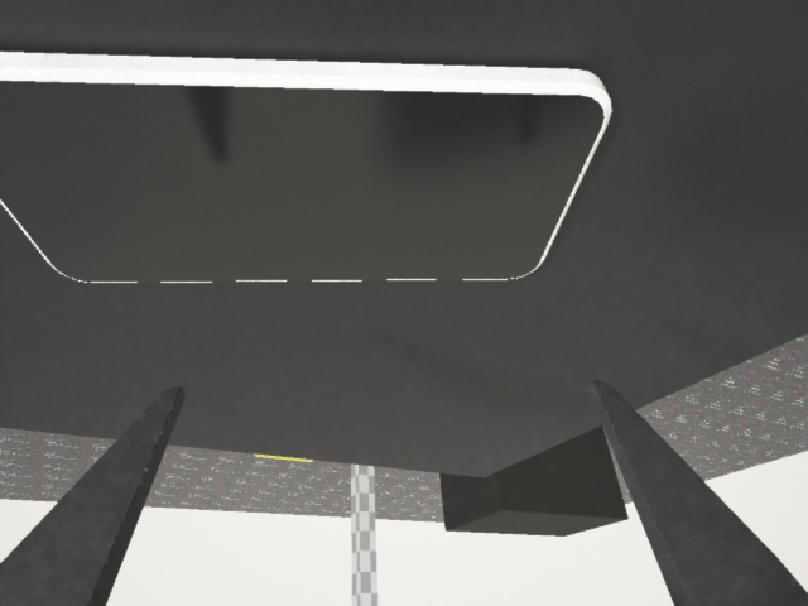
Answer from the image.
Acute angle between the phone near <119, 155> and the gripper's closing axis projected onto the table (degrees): 3
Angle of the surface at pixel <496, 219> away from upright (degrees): 90
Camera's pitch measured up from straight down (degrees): 57
